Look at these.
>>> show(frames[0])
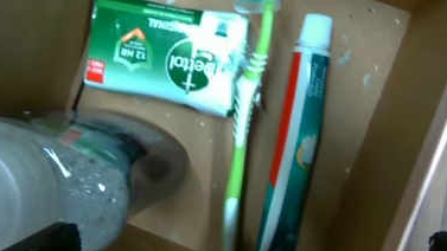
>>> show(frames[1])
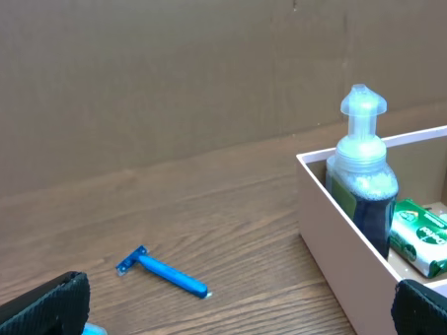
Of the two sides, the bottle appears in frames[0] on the left.
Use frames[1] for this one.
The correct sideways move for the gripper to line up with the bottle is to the right.
